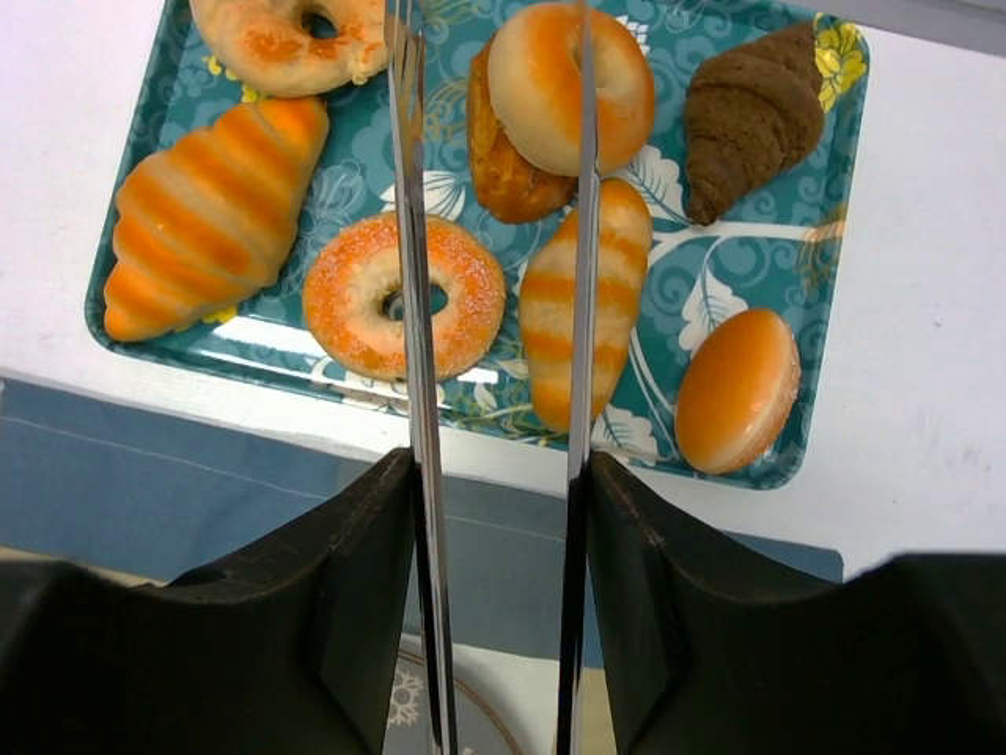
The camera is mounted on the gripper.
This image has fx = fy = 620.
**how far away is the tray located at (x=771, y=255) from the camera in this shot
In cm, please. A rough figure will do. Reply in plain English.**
The estimated depth of the tray located at (x=771, y=255) from the camera is 34 cm.

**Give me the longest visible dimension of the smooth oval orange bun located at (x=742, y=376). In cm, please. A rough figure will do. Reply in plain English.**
The longest visible dimension of the smooth oval orange bun located at (x=742, y=376) is 8 cm.

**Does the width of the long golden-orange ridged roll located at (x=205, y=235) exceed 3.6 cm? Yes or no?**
Yes

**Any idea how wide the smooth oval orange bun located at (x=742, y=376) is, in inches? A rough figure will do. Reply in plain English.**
In reality, the smooth oval orange bun located at (x=742, y=376) is 2 in wide.

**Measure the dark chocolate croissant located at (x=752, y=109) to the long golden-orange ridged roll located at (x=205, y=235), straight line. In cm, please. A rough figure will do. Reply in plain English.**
The dark chocolate croissant located at (x=752, y=109) and the long golden-orange ridged roll located at (x=205, y=235) are 26 cm apart.

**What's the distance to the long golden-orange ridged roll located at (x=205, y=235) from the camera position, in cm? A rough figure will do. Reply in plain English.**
The z-distance from the camera to the long golden-orange ridged roll located at (x=205, y=235) is 28 cm.

